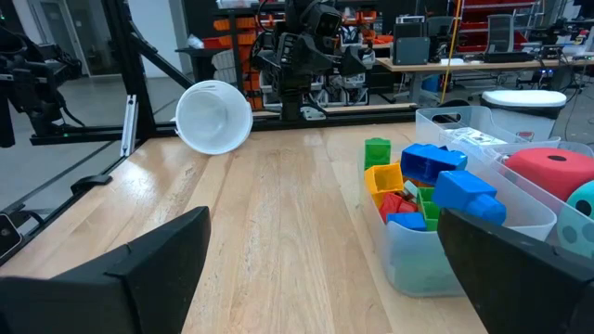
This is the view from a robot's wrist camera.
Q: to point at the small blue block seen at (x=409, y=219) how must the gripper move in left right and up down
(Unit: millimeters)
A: Right by 95 mm, down by 92 mm.
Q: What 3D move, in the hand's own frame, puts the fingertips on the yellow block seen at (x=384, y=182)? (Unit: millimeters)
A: Right by 96 mm, down by 94 mm, forward by 253 mm.
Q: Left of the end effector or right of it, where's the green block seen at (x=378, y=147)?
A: Right.
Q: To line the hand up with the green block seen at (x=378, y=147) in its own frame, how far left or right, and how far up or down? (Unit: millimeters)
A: Right by 93 mm, down by 58 mm.
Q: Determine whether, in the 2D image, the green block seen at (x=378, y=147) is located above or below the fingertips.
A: Above.
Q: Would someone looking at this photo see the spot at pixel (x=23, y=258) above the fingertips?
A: No.
